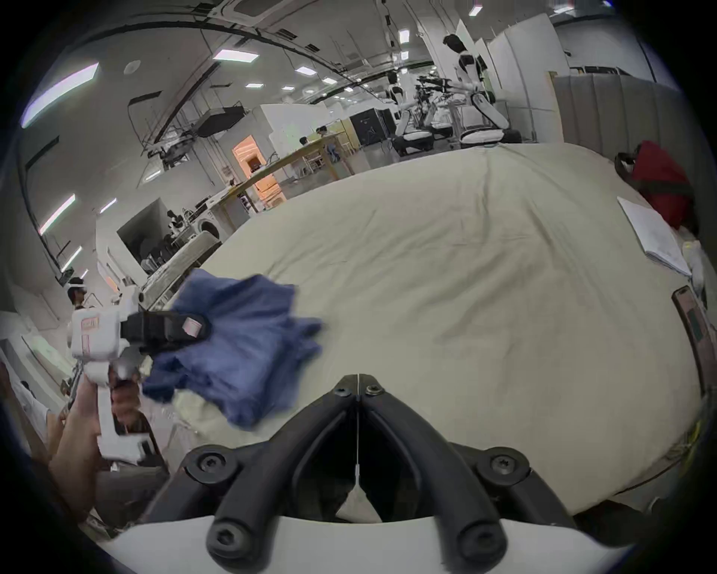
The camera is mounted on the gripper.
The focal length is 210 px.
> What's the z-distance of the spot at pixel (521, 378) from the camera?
Approximately 140 mm.
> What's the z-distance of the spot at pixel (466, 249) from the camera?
Approximately 284 mm.
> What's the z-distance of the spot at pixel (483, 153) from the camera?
Approximately 641 mm.
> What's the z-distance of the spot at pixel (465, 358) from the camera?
Approximately 178 mm.
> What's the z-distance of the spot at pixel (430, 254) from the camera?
Approximately 308 mm.
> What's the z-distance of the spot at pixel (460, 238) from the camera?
Approximately 305 mm.
